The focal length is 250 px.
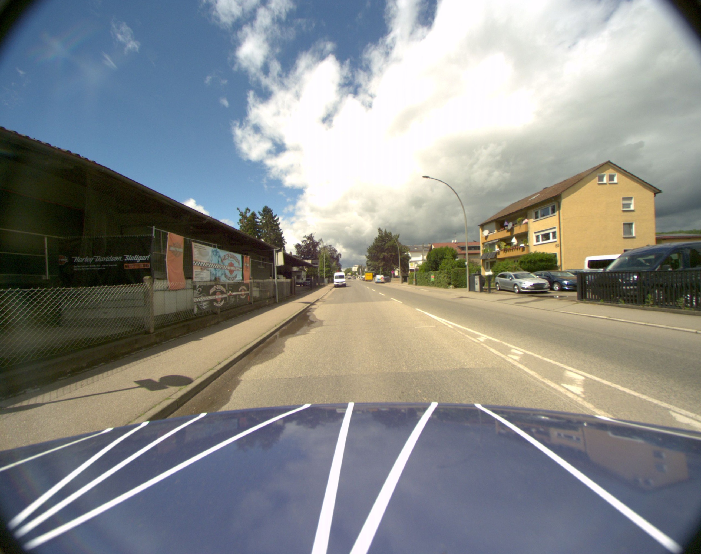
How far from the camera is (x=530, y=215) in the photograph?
96.6ft

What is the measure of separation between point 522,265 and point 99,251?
32.4 metres

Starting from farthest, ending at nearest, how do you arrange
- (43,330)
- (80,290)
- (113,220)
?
(113,220), (43,330), (80,290)

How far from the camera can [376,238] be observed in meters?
55.8

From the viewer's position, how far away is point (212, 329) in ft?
25.7

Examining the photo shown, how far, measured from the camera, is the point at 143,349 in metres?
5.24

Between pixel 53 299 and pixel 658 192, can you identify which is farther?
pixel 658 192

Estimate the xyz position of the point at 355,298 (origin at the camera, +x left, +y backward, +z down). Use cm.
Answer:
(-27, -1950, 148)

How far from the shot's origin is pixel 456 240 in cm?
6823

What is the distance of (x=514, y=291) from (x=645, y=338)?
39.1 feet

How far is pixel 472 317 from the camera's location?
9396mm

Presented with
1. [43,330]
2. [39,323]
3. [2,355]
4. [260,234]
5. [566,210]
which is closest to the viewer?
[2,355]

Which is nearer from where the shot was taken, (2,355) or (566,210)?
(2,355)

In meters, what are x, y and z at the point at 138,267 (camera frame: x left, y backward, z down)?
(5.89, -6.80, -0.33)

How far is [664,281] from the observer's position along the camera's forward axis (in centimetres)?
820

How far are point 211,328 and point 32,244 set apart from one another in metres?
6.09

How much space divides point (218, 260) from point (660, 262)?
58.9 ft

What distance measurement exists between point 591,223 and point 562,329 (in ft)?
87.5

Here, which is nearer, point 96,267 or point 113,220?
point 96,267

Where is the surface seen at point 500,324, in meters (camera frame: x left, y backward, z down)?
(-4.94, -8.17, 1.47)

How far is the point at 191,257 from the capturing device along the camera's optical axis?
8.75 m

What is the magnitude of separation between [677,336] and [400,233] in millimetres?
52444

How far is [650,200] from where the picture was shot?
2536cm
